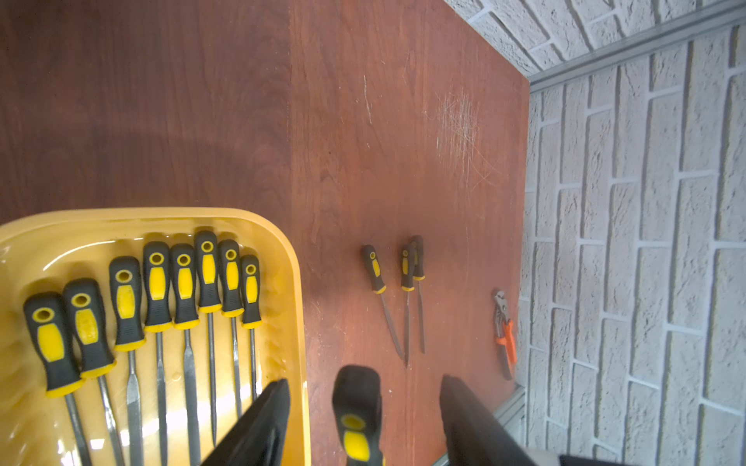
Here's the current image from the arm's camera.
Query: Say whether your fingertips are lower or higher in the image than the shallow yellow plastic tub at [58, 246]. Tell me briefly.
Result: In the image, the fingertips appear lower than the shallow yellow plastic tub at [58, 246].
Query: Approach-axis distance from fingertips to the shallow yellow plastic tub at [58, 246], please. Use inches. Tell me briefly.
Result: About 3.2 inches.
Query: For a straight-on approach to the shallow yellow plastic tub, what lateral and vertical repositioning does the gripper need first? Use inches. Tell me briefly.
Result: The offset is 7.7 inches left and 0.4 inches up.
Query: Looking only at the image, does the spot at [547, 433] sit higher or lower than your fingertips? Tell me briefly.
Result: The spot at [547, 433] is lower in the image.
